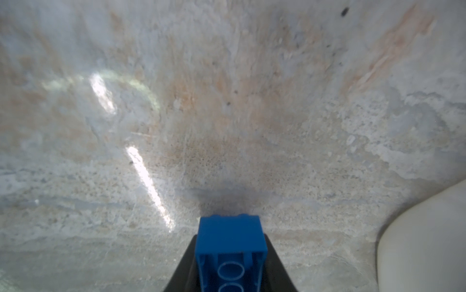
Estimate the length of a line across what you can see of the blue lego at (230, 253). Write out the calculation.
Actual size: about 3.2 cm
Endpoints: (195, 253), (267, 253)
Apparent size = 267 - 195 = 72 px
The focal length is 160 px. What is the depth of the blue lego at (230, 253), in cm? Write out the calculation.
Depth = focal length * actual size / apparent size = 160 * 3.2 / 72 = 7.1 cm
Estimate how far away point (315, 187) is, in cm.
11.5
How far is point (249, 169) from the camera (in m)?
0.100
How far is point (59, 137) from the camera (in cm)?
7.5
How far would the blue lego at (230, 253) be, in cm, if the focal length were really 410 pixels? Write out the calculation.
Depth = focal length * actual size / apparent size = 410 * 3.2 / 72 = 18.2 cm
